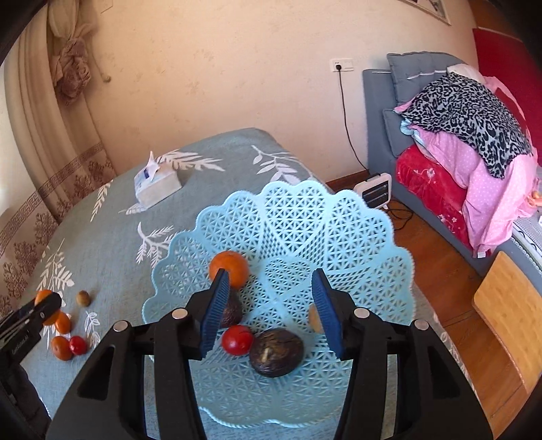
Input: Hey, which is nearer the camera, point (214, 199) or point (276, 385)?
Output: Point (276, 385)
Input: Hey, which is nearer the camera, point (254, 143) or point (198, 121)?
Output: Point (254, 143)
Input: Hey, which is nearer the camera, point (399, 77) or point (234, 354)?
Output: Point (234, 354)
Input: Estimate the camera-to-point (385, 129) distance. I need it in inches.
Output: 44.7 inches
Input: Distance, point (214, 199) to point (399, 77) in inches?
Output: 55.1 inches
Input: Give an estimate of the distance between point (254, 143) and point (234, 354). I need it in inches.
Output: 17.9 inches
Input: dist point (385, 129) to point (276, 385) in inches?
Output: 58.3 inches
